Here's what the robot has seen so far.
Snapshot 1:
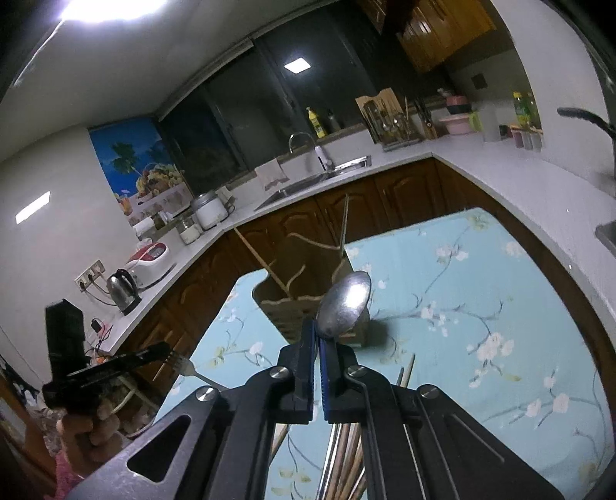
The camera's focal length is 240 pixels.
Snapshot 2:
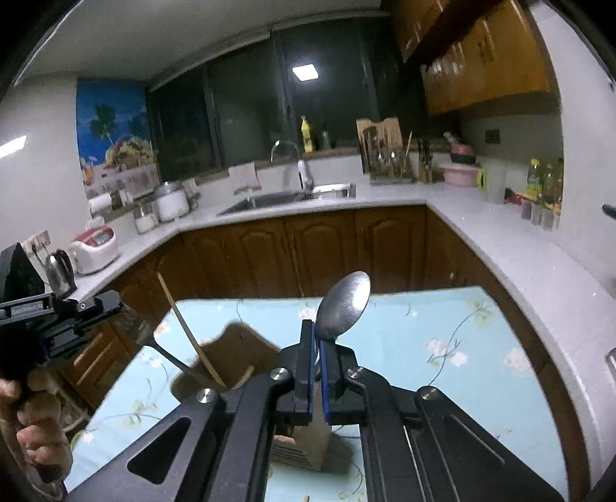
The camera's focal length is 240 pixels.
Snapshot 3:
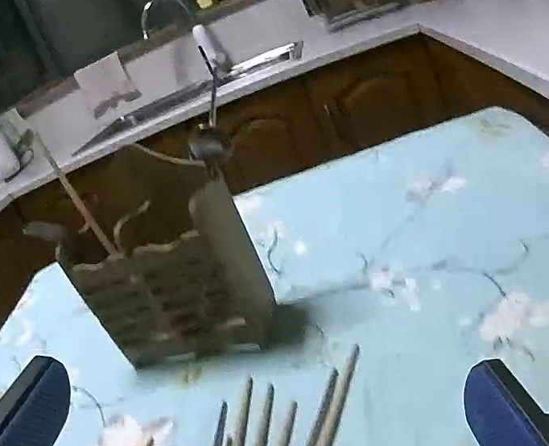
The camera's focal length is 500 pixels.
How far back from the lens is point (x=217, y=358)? That's 41.6 cm.
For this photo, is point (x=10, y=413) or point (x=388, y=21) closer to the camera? Point (x=10, y=413) is closer.
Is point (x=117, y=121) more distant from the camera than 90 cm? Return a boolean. true
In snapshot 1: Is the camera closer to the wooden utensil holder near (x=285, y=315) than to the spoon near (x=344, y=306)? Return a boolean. false
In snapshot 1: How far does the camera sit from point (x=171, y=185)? Approximately 197.8 cm.
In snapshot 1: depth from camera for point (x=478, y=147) 77.6 cm, roughly.
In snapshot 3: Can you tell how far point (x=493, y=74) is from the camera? Estimated at 76.3 cm.
